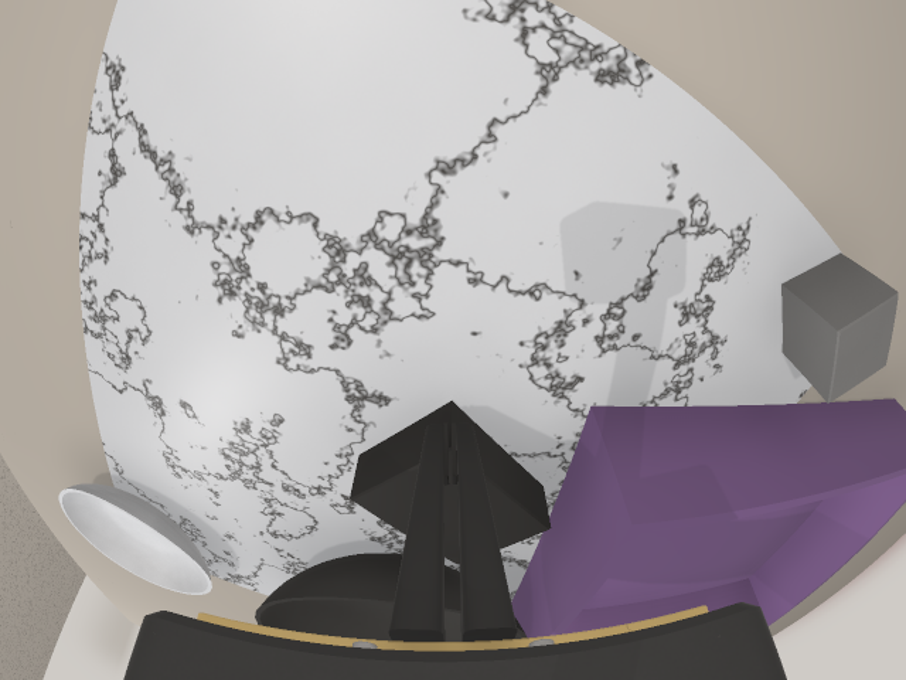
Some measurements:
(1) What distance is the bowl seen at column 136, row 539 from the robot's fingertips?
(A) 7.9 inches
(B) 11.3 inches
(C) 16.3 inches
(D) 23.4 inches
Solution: B
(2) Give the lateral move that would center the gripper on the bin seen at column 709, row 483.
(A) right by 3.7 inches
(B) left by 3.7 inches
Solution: A
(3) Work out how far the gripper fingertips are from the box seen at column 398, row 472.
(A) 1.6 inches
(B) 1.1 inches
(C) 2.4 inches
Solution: B
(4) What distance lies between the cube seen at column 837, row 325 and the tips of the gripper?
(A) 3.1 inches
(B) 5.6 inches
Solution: B
